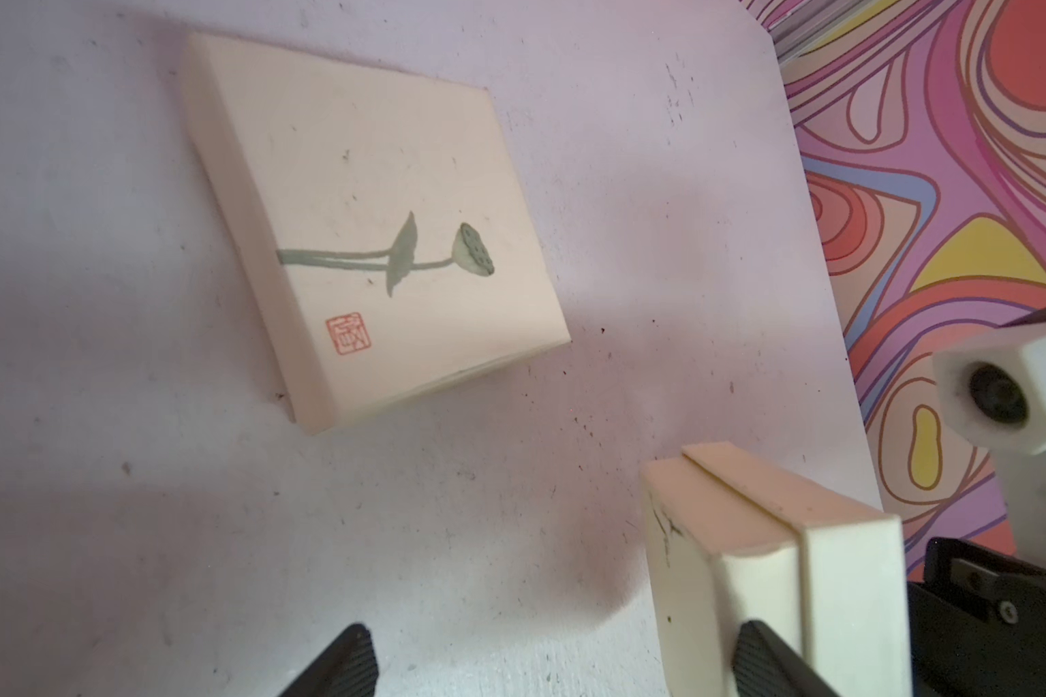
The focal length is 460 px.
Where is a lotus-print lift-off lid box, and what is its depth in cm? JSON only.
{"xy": [357, 161], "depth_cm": 12.1}
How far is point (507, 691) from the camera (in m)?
0.16
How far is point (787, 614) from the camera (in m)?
0.10
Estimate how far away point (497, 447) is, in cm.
18.0
